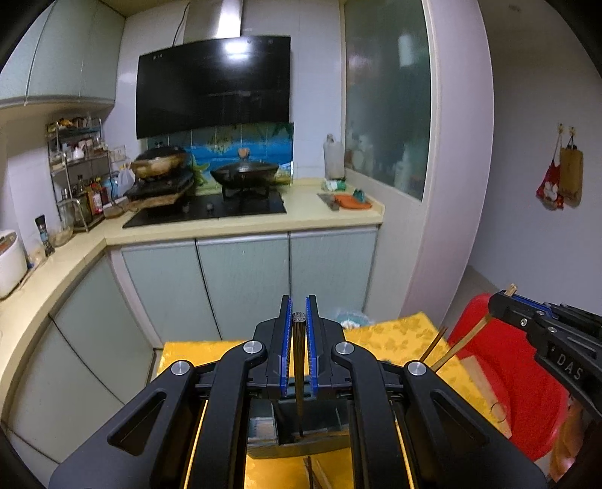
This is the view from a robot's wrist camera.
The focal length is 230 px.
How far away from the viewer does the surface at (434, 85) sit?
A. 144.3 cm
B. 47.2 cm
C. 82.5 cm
B
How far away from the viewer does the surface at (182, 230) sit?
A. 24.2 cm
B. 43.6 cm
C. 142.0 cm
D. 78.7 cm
D
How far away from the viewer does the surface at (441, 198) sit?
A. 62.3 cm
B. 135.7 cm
A
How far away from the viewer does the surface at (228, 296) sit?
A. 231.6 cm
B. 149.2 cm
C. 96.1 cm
C
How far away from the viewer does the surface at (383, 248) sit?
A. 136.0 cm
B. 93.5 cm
B
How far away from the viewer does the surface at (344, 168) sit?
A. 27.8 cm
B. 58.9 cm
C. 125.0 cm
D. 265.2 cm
C
